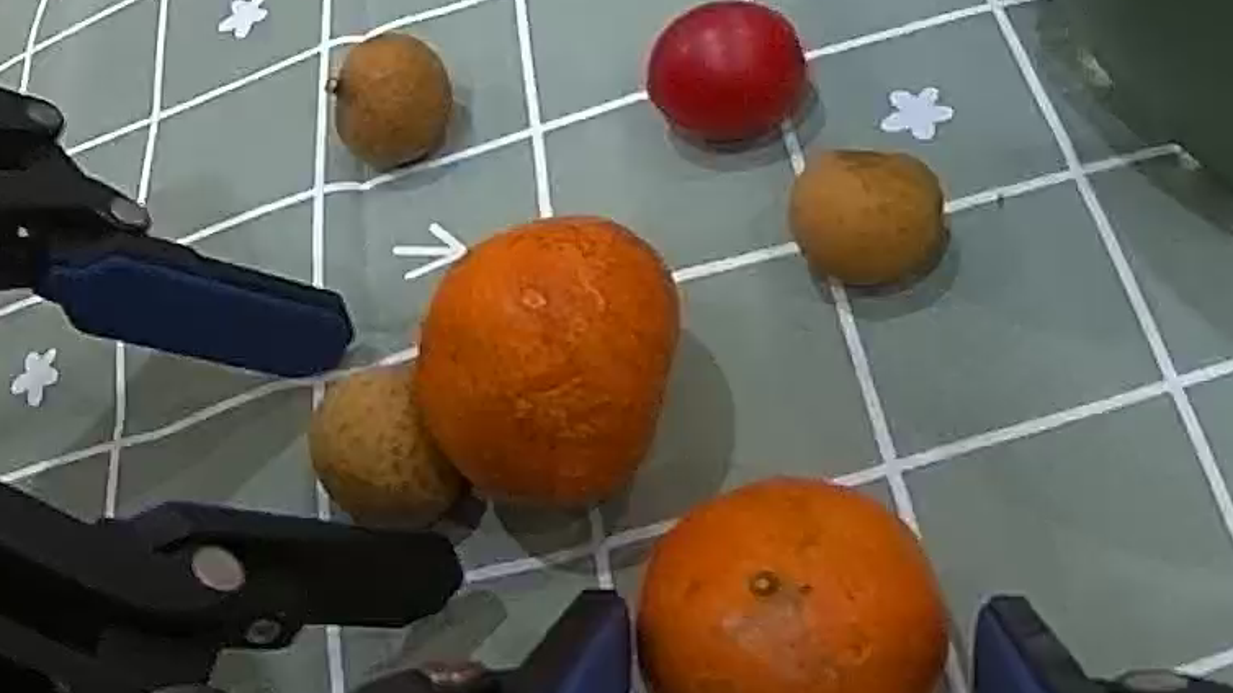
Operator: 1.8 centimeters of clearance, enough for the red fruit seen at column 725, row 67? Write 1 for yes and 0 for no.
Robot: 0
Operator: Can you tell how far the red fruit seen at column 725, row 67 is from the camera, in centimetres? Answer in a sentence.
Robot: The distance between the lens and the red fruit seen at column 725, row 67 is 22.3 centimeters.
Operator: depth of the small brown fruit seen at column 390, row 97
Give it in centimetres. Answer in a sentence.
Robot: The small brown fruit seen at column 390, row 97 is at a depth of 23.3 centimeters.
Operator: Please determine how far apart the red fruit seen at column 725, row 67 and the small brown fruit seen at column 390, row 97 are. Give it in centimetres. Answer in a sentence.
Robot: Going straight from the red fruit seen at column 725, row 67 to the small brown fruit seen at column 390, row 97 covers 6.9 centimeters.
